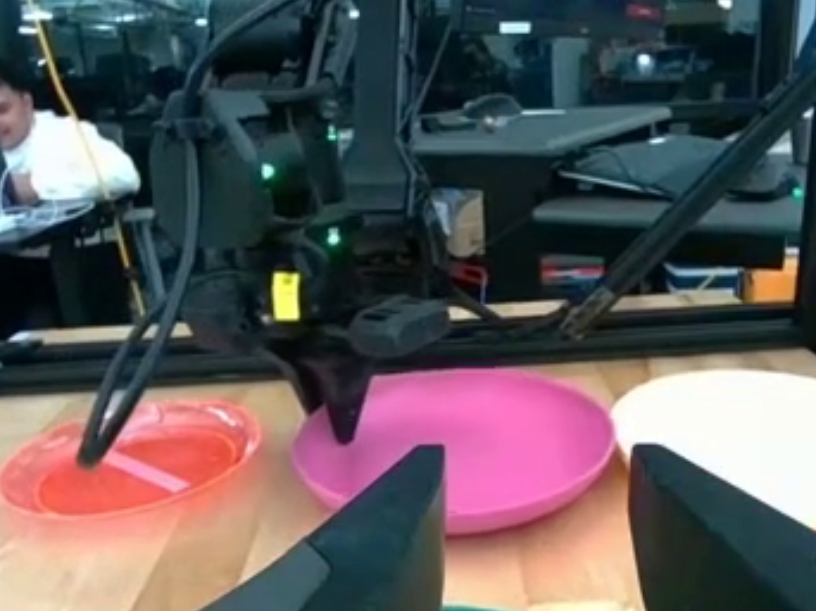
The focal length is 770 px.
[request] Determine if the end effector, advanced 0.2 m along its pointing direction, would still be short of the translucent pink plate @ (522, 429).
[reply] Yes
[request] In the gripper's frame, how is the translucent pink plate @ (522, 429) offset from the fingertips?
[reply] Right: 0.027 m, down: 0.176 m, forward: 0.366 m
